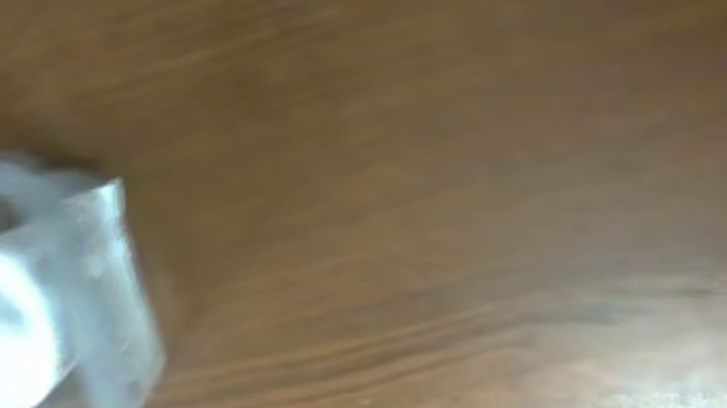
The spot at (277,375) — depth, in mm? 347 mm.
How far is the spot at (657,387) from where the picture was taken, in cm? 35.5 cm.
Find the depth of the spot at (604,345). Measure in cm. 35.1 cm.
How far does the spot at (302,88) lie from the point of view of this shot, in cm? 32.7 cm.
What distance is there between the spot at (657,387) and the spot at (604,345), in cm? 3.7 cm.
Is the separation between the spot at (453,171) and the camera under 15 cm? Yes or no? No.
